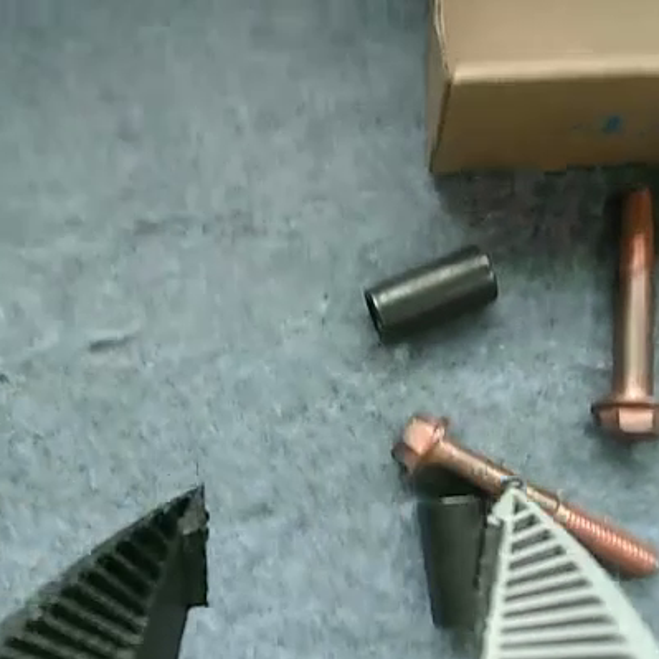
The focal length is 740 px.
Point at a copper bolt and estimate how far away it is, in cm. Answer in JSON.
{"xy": [423, 445], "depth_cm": 20.1}
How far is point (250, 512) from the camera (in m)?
0.220
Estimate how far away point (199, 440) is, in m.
0.226
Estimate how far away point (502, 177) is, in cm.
22.7
